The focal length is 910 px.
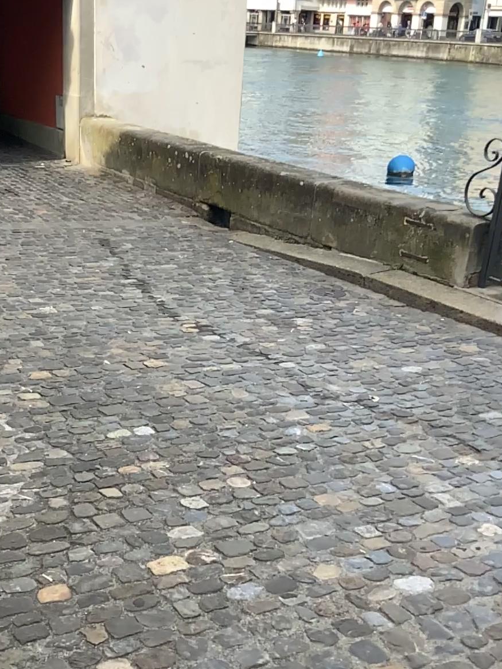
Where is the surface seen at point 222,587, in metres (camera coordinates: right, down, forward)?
(-0.08, 0.75, 2.69)

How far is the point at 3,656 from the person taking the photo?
227 centimetres

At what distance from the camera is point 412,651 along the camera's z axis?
8.15 ft

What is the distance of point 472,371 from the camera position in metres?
4.99

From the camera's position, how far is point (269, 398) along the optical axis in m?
4.31

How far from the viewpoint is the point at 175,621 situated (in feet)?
8.18

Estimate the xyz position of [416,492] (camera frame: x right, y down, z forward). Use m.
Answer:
(0.63, 0.60, 3.49)

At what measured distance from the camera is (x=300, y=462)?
365cm

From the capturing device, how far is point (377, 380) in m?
4.71

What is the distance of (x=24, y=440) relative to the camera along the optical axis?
3564mm

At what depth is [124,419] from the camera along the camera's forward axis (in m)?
3.88

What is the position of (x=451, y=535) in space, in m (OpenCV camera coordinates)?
(0.69, 0.70, 3.18)
